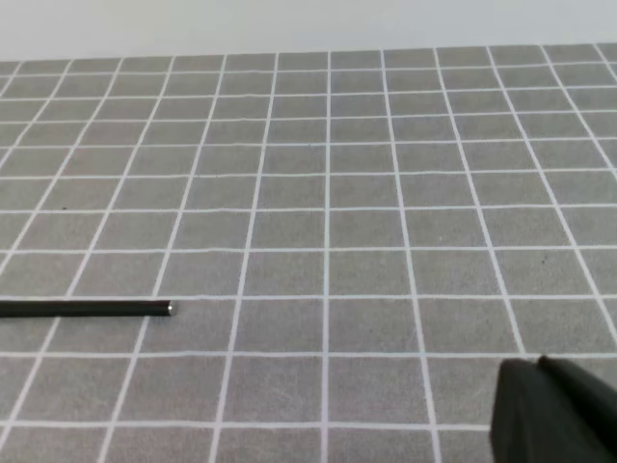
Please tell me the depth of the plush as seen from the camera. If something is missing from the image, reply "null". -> null
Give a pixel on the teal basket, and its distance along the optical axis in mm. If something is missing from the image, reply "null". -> null
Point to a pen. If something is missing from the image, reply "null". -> 88,309
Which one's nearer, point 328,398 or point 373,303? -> point 328,398
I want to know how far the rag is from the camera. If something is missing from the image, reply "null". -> null
